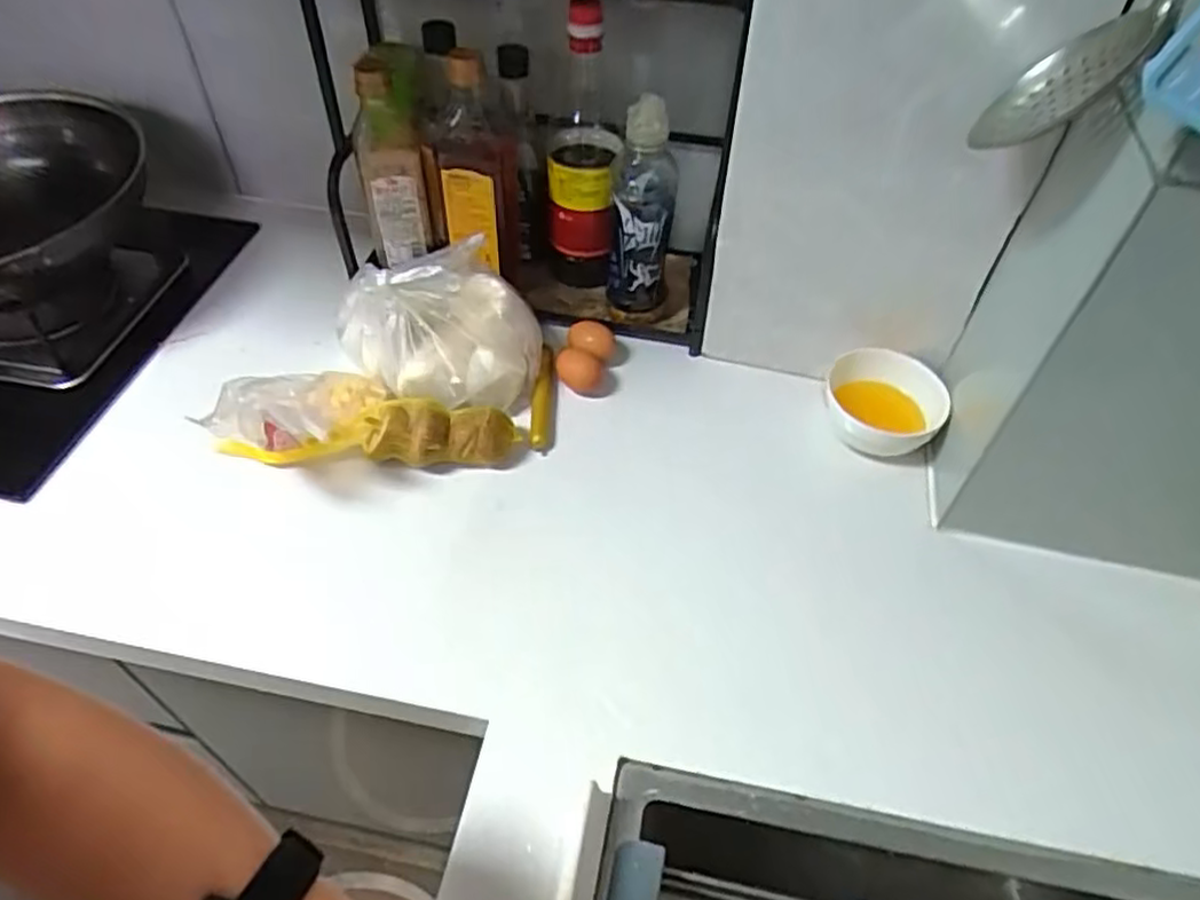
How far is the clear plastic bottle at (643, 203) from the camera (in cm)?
77.4
